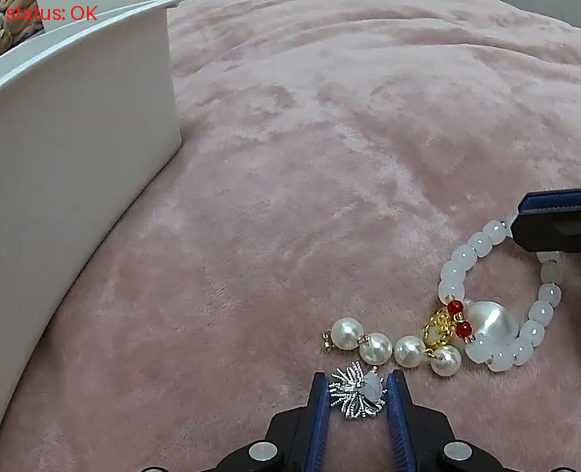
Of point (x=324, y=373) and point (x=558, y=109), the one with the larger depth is point (x=558, y=109).
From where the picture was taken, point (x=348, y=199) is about 16.5 cm away.
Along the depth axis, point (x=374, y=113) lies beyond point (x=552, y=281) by 8.6 cm.
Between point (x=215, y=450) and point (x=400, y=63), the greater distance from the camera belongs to point (x=400, y=63).
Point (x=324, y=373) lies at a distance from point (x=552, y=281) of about 10.8 cm.
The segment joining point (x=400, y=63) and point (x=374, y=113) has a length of 9.2 cm.
